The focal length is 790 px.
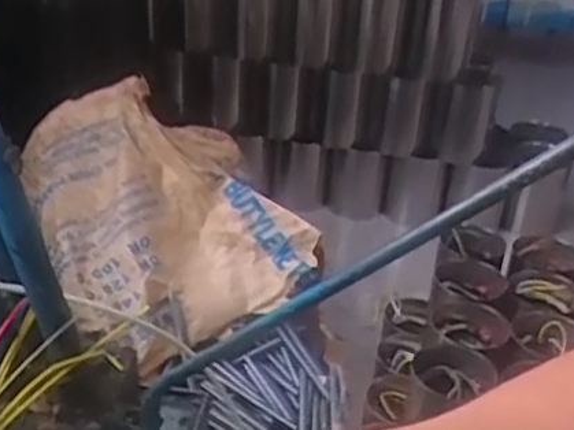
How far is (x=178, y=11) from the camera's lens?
1.594 m

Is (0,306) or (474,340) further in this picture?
(474,340)

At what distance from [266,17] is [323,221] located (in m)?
0.461

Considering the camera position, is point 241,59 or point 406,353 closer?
point 406,353

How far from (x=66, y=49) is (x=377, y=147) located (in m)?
0.692

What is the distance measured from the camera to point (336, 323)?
1298mm

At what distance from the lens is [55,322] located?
601mm

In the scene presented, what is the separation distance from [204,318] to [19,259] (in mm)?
493

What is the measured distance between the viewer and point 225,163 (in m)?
1.216

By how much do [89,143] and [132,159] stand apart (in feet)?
0.243

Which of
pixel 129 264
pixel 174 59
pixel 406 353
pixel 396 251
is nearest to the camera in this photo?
pixel 396 251

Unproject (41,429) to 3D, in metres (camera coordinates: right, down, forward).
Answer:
(-0.194, 0.170, 0.615)

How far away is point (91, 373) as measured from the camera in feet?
2.098

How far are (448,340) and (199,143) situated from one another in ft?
1.653

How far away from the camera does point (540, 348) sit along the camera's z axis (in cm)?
93.7

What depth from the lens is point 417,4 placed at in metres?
1.556

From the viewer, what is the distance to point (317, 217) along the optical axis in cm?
177.0

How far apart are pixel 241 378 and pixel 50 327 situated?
47.4cm

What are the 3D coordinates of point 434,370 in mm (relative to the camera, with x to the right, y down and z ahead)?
(166, 175, 893)

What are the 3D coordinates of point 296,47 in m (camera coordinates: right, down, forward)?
(0.019, -0.339, 1.591)

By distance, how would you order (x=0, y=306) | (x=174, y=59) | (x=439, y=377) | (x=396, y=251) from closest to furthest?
(x=396, y=251), (x=0, y=306), (x=439, y=377), (x=174, y=59)

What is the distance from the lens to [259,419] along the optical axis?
1006mm

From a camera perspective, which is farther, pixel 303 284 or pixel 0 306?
pixel 303 284
